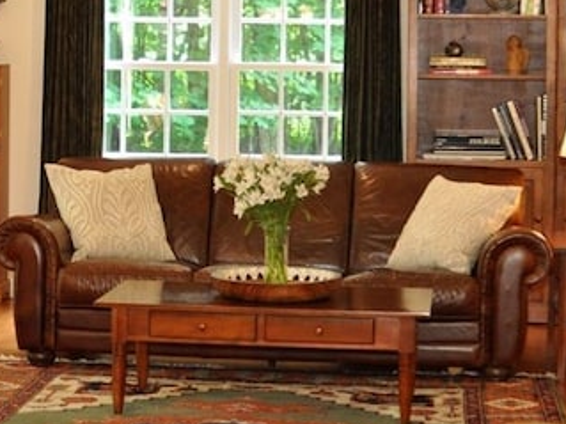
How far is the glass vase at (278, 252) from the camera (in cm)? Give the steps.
Edge pixels: (276, 222), (276, 284)
Real span ≈ 23.9 cm
Span in the image = 284 − 222 = 62 px
Focal length ≈ 1640 px
Distance from the camera = focal length × real span / span in the image = 1640 × 23.9 / 62 = 632.2 cm
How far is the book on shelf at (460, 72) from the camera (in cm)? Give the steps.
Edge pixels: (428, 72), (491, 72)
Real span ≈ 33.7 cm
Span in the image = 491 − 428 = 63 px
Distance from the camera = focal length × real span / span in the image = 1640 × 33.7 / 63 = 877.3 cm
